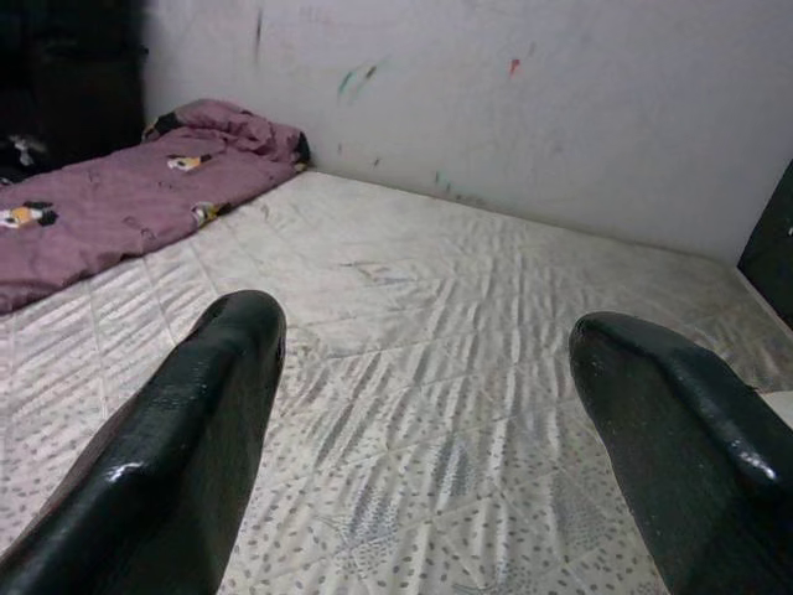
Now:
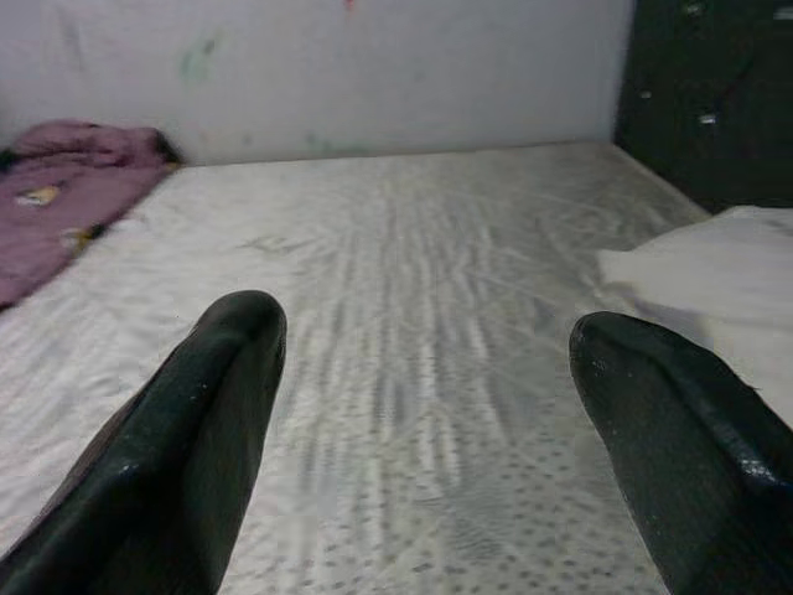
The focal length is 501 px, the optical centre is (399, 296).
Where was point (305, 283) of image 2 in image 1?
[396, 320]
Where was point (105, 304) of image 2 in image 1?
[215, 281]
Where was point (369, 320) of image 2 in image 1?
[450, 377]
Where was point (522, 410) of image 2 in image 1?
[583, 527]
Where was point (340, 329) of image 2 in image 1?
[420, 377]
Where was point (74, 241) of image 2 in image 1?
[202, 213]
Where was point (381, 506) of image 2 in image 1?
[421, 576]
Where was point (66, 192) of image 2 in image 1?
[208, 166]
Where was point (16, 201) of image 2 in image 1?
[165, 162]
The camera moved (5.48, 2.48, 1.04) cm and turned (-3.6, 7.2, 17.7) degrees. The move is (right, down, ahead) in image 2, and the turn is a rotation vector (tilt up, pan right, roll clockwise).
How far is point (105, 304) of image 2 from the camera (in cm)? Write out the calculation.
Same point in image 1: (215, 281)
Lens distortion: small
With the camera's turn undone = (215, 281) rotated by (3.6, -7.2, -17.7) degrees = (140, 318)
Shift in x = 140 - 105 = 35 px
Pixels from centre = 140 - 399 = -259 px
Depth = (focal length · move right - pixels from centre · move ahead) / shift = (501 · 5.48 - (-259) · 1.04) / 35 = (2745.48 - (-269.36)) / 35 = 3014.84 / 35 = 86.1 cm
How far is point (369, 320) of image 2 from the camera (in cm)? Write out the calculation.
Same point in image 1: (450, 377)
Lens distortion: small
With the camera's turn undone = (450, 377) rotated by (3.6, -7.2, -17.7) degrees = (405, 336)
Shift in x = 405 - 369 = 36 px
Pixels from centre = 405 - 399 = 6 px
Depth = (focal length · move right - pixels from centre · move ahead) / shift = (501 · 5.48 - 6 · 1.04) / 36 = (2745.48 - 6.24) / 36 = 2739.24 / 36 = 76.1 cm
